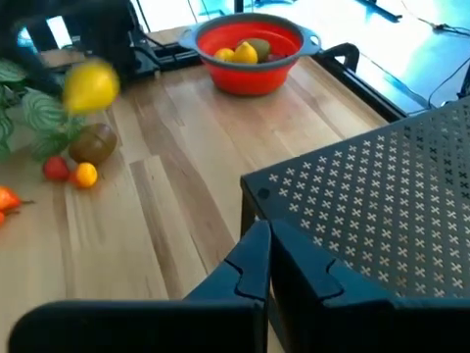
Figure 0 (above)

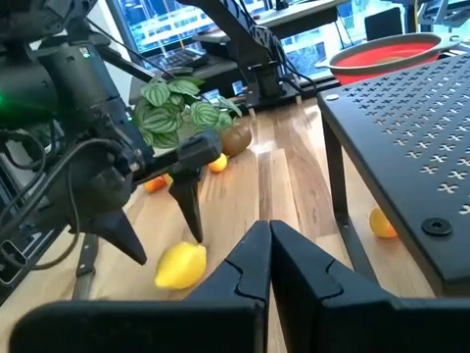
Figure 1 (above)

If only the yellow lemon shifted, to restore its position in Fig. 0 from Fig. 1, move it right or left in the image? left
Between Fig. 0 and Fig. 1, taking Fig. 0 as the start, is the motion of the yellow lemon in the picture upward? no
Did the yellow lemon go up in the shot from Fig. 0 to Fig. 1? no
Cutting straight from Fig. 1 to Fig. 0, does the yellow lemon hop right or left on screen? left
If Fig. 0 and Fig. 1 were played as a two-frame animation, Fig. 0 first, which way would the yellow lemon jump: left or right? right
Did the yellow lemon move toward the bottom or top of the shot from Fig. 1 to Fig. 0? top
